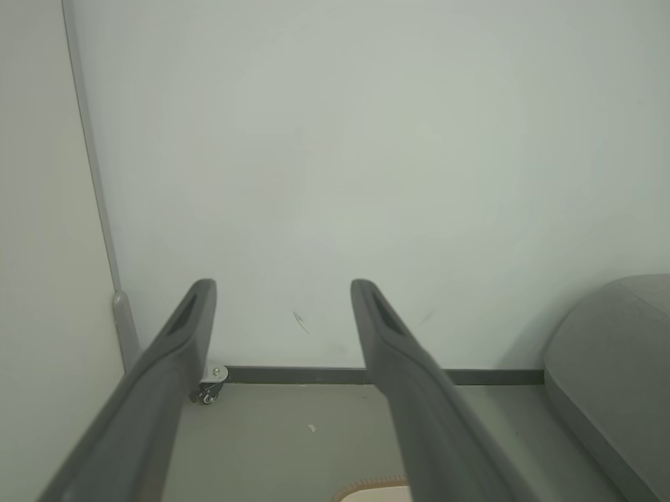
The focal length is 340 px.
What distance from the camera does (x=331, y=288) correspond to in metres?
0.65

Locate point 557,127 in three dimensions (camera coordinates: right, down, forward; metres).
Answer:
(0.350, -0.195, 0.566)

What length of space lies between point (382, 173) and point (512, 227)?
0.26 m

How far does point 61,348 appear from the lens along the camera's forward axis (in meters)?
0.41

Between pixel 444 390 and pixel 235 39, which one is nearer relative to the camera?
pixel 444 390

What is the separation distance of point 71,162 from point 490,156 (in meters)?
0.63

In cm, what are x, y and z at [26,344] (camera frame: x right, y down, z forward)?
(-35.6, 11.1, 34.4)

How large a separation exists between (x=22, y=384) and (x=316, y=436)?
48.1cm

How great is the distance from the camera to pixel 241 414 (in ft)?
2.15

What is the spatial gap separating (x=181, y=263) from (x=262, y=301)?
0.17 m

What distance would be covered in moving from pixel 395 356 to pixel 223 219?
0.52 m

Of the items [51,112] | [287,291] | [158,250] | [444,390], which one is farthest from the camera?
[287,291]

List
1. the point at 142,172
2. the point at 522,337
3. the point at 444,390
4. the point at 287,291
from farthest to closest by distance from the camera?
the point at 522,337, the point at 287,291, the point at 142,172, the point at 444,390

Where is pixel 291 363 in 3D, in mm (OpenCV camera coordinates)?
(-93, 240, 724)

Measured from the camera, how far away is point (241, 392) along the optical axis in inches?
27.63

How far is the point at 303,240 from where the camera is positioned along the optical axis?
59.6 cm

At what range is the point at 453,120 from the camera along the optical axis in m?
0.54

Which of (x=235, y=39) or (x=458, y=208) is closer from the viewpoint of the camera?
(x=235, y=39)

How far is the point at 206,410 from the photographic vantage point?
0.65 metres

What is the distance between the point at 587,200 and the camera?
2.084 ft

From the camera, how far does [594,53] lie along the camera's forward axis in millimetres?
520
